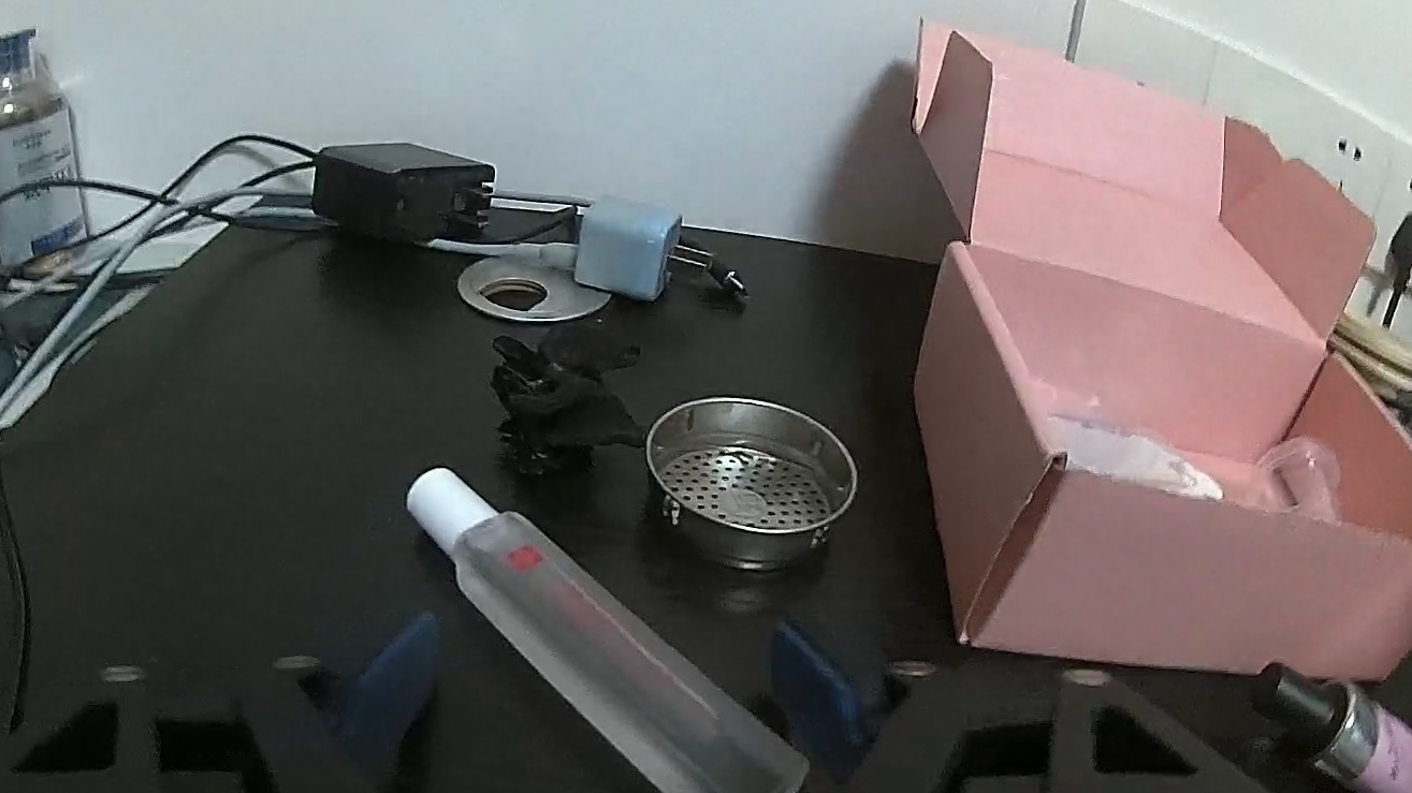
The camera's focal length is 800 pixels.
Relative to the pink box at (1143, 262), is the metal strainer cup on the left or the right in the image?
A: right
B: left
Answer:
B: left
To reach the metal strainer cup, which is stationary, would the bottle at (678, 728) move closer to the camera or farther from the camera?
A: closer
B: farther
Answer:
B: farther
Relative to the photo, should the bottle be pushed down or up so it arrives at the metal strainer cup?
A: down
B: up
Answer:
B: up
i want the bottle at (678, 728) where the pink box at (1143, 262) is. how far left/right, up/down and forward/back in camera terms?
A: 188 mm right, 119 mm down and 104 mm forward
B: 188 mm right, 119 mm up and 104 mm forward
C: 188 mm left, 119 mm down and 104 mm forward
D: 188 mm left, 119 mm up and 104 mm forward
Answer:
B: 188 mm right, 119 mm up and 104 mm forward
Is the metal strainer cup too wide to fit between gripper fingers opened all the way to 100 mm?
A: Yes
B: No
Answer:
B: No
